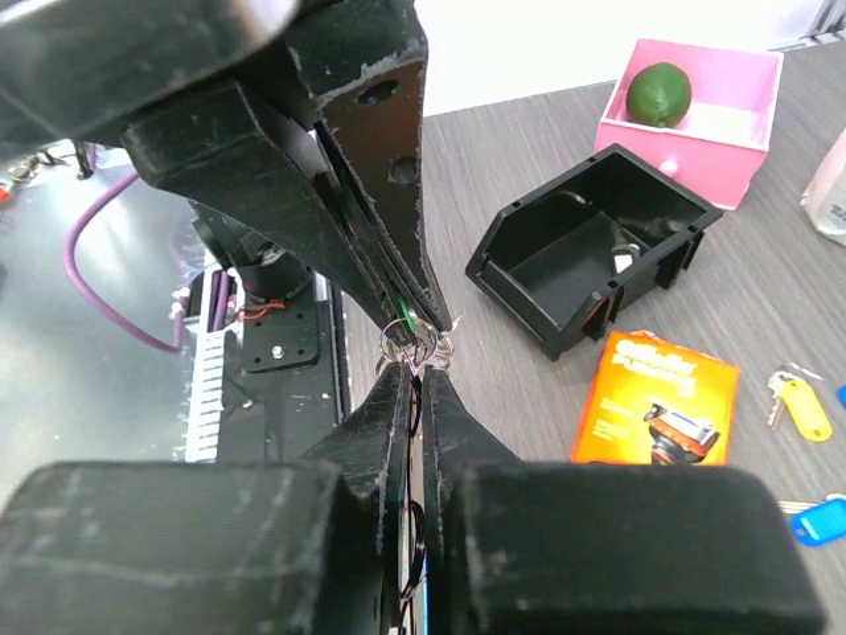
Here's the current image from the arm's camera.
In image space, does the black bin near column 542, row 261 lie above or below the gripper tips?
above

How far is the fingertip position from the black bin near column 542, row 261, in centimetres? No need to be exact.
38 cm

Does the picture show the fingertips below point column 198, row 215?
yes

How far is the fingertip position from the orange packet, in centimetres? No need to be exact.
30 cm

